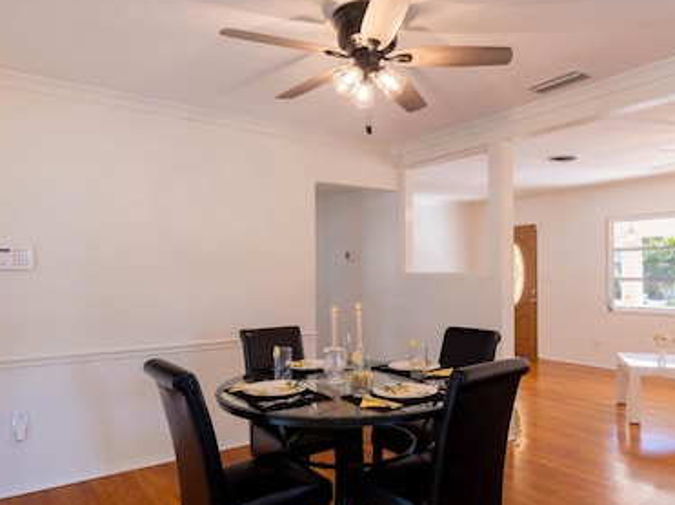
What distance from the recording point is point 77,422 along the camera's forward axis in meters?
3.57

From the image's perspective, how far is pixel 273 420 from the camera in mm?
2092

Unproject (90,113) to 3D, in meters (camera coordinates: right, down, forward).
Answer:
(-1.57, -0.89, 3.69)

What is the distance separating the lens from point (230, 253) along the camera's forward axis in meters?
4.19

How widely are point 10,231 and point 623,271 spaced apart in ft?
21.8

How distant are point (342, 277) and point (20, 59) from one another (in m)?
3.48

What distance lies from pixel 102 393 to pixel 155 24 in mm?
2315

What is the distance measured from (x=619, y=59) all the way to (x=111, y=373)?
3.70 meters

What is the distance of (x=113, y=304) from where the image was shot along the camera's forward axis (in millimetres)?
3736

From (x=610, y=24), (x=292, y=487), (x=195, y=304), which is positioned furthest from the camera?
(x=195, y=304)

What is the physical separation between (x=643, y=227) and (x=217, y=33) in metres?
5.94

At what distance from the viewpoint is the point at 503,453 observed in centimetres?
205

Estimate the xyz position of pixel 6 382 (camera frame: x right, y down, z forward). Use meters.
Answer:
(-1.94, 0.78, 3.38)

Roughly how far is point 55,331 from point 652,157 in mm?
5442

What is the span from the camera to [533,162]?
5.51 meters

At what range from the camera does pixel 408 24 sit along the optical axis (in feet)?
8.67

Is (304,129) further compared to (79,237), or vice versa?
(304,129)

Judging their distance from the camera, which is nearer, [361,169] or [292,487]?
[292,487]

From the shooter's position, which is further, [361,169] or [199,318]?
[361,169]

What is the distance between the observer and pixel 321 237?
6262 millimetres

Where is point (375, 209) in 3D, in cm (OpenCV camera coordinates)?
(40, -42, 538)

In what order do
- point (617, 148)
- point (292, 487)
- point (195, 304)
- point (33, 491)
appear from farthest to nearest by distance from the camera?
point (617, 148)
point (195, 304)
point (33, 491)
point (292, 487)

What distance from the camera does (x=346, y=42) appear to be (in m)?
2.52
